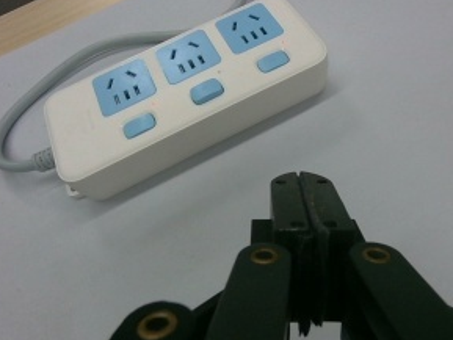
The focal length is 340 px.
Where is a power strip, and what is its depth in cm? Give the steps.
Location: (174, 99)
Endpoints: (55, 158), (312, 30)
Apparent span = sqrt((312 - 55)^2 + (158 - 30)^2) = 287 px
True span ≈ 16.4 cm
Distance = focal length * true span / apparent span = 340 * 16.4 / 287 = 19.4 cm
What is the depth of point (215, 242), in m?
0.184
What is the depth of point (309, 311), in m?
0.081
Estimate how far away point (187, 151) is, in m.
0.200
